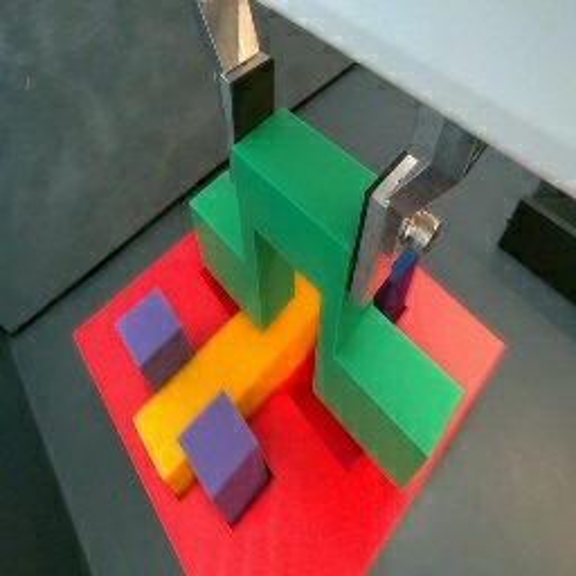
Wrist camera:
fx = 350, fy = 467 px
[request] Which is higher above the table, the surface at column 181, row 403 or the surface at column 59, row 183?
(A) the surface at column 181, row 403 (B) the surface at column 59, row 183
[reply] A
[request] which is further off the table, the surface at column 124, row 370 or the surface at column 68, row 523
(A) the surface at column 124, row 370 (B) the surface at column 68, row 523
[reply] A
